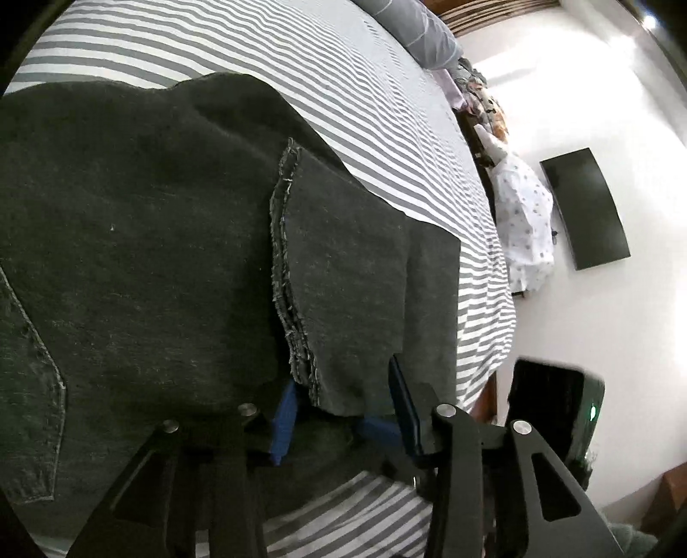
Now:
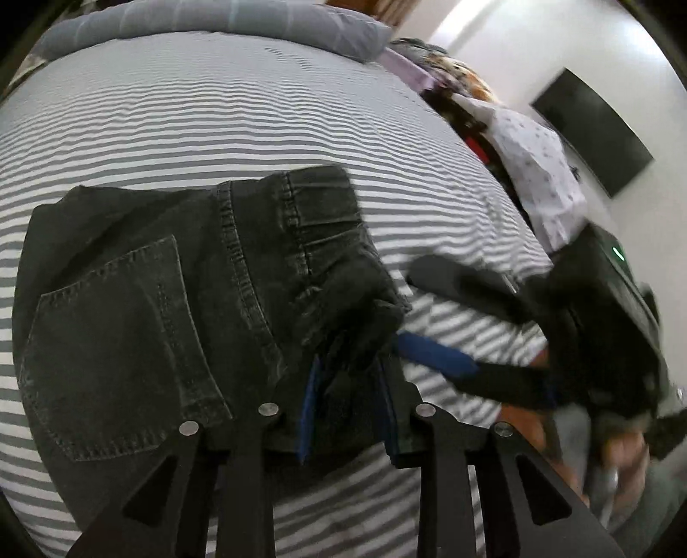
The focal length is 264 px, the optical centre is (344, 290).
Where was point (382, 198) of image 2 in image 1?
[446, 223]
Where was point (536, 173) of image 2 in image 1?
[521, 222]
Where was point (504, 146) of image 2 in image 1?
[502, 188]
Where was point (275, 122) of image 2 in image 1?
[391, 117]
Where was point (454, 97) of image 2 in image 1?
[477, 127]
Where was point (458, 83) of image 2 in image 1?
[485, 115]
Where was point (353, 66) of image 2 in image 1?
[419, 72]
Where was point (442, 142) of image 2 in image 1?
[470, 175]
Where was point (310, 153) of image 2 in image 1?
[413, 161]
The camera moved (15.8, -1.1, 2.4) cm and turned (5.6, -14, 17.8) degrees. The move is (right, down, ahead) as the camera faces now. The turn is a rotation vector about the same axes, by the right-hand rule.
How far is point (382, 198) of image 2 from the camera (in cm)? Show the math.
In image 1: (446, 223)
Lens distortion: too large to triangulate
Depth ≈ 30.9 cm
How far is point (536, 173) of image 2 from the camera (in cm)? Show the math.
In image 1: (521, 222)
Lens distortion: too large to triangulate
Depth ≈ 113.0 cm
